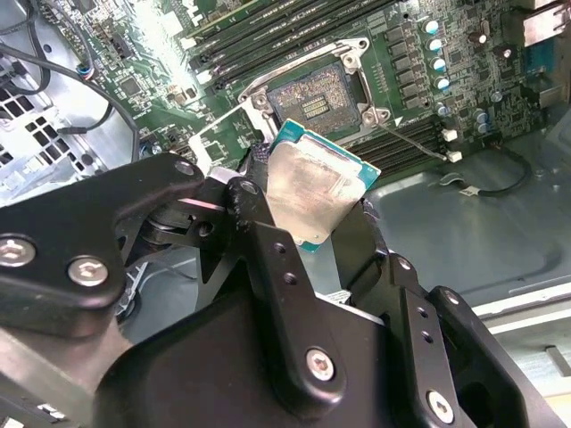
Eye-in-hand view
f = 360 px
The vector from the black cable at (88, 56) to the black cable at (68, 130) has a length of 7.9 centimetres.
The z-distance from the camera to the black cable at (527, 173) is 24.8 centimetres.
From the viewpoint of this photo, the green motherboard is 25.8 centimetres away.
